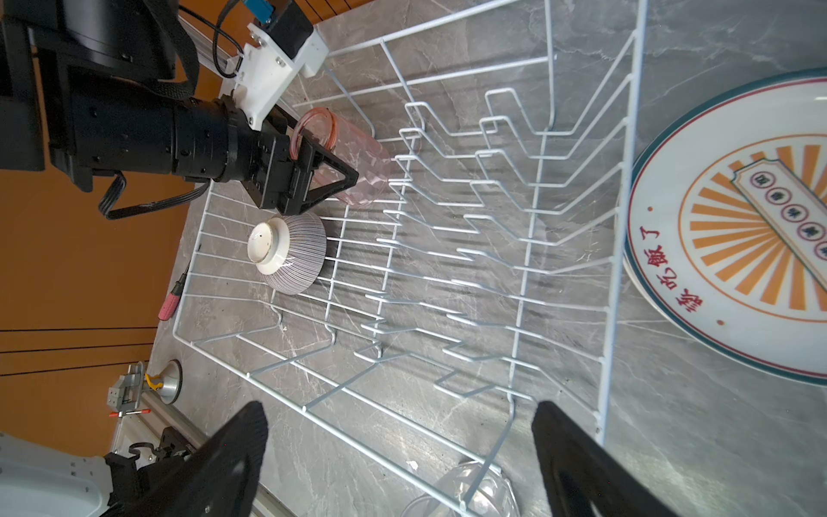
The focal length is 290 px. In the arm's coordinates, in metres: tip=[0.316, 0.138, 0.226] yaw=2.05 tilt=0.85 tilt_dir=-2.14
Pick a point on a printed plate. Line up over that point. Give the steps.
Printed plate: at (738, 233)
Going straight down, the gripper lands at: (512, 357)
Error right in the image: about 0.157 m
Error up in the image: about 0.081 m
Image right, in the arm's axes = (cos(yaw), sin(yaw)) = (cos(2.05), sin(2.05)) = (-0.461, 0.887)
Image up, in the arm's axes = (-sin(yaw), cos(yaw)) = (-0.887, -0.461)
Move = error right * image right + error up * image up = 0.157 * (-0.461, 0.887) + 0.081 * (-0.887, -0.461) = (-0.144, 0.102) m
Target = tip + move = (0.316, 0.138) + (-0.144, 0.102) = (0.172, 0.240) m
Length of the move = sqrt((-0.144)^2 + 0.102^2) = 0.176 m
Lined up before the move (within 0.02 m)? 0.176 >= 0.02, so no
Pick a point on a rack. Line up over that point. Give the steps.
Rack: at (620, 233)
Going straight down, the gripper lands at: (512, 357)
Error right in the image: about 0.081 m
Error up in the image: about 0.071 m
Image right, in the arm's axes = (cos(yaw), sin(yaw)) = (cos(2.05), sin(2.05)) = (-0.461, 0.887)
Image up, in the arm's axes = (-sin(yaw), cos(yaw)) = (-0.887, -0.461)
Move = error right * image right + error up * image up = 0.081 * (-0.461, 0.887) + 0.071 * (-0.887, -0.461) = (-0.100, 0.039) m
Target = tip + move = (0.316, 0.138) + (-0.100, 0.039) = (0.216, 0.177) m
Length of the move = sqrt((-0.100)^2 + 0.039^2) = 0.107 m
Lined up before the move (within 0.02 m)? 0.107 >= 0.02, so no
